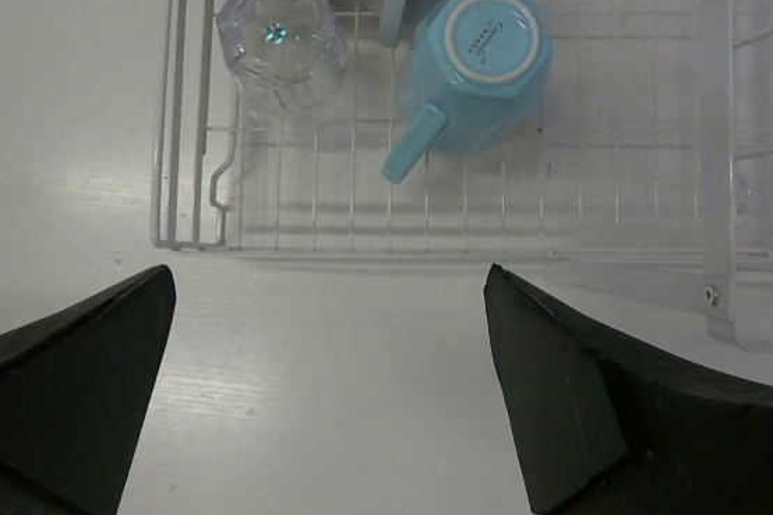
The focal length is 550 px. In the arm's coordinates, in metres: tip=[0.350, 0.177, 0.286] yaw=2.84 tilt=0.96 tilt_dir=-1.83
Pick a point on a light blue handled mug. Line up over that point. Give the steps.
Light blue handled mug: at (479, 63)
Spot straight below the gripper: (361, 267)
Offset right in the image: about 0.063 m
Offset up in the image: about 0.103 m
Image right, in the arm's axes = (cos(yaw), sin(yaw)) = (cos(2.84), sin(2.84)) = (-0.955, 0.297)
Image up, in the arm's axes = (-sin(yaw), cos(yaw)) = (-0.297, -0.955)
Move = offset right * image right + offset up * image up = 0.063 * (-0.955, 0.297) + 0.103 * (-0.297, -0.955) = (-0.091, -0.080) m
Target = tip + move = (0.350, 0.177) + (-0.091, -0.080) = (0.259, 0.097) m
Distance to move = sqrt((-0.091)^2 + (-0.080)^2) = 0.121 m
Already lined up (within 0.02 m)? 0.121 >= 0.02, so no
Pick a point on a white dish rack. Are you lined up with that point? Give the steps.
White dish rack: at (639, 179)
Spot straight below the gripper: (361, 267)
Offset right in the image: about 0.214 m
Offset up in the image: about 0.067 m
Image right, in the arm's axes = (cos(yaw), sin(yaw)) = (cos(2.84), sin(2.84)) = (-0.955, 0.297)
Image up, in the arm's axes = (-sin(yaw), cos(yaw)) = (-0.297, -0.955)
Move = offset right * image right + offset up * image up = 0.214 * (-0.955, 0.297) + 0.067 * (-0.297, -0.955) = (-0.224, 0.000) m
Target = tip + move = (0.350, 0.177) + (-0.224, 0.000) = (0.126, 0.177) m
Distance to move = sqrt((-0.224)^2 + 0.000^2) = 0.224 m
Lined up (within 0.02 m)? 0.224 >= 0.02, so no
